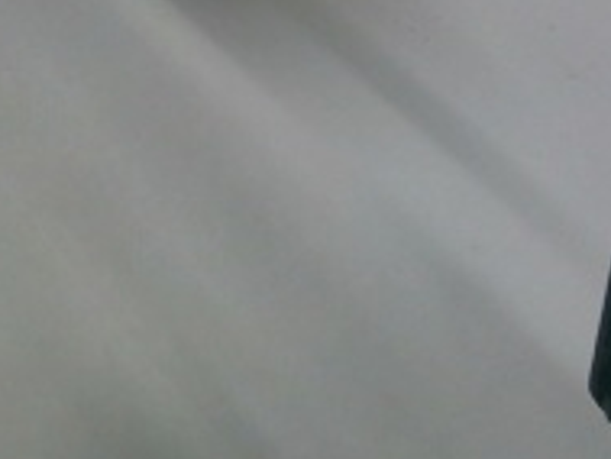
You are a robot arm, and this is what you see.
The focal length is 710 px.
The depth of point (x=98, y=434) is 139 mm.
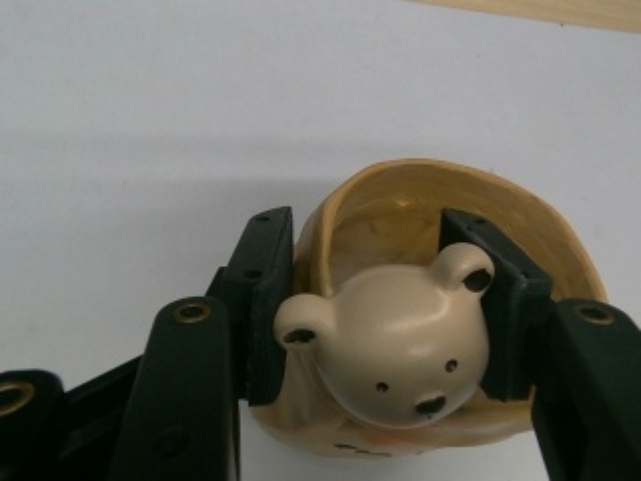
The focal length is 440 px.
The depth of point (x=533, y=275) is 79 mm.
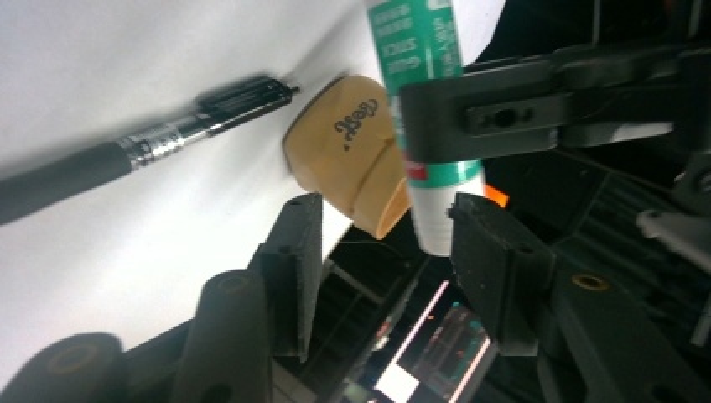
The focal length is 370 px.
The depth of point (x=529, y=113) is 92 mm.
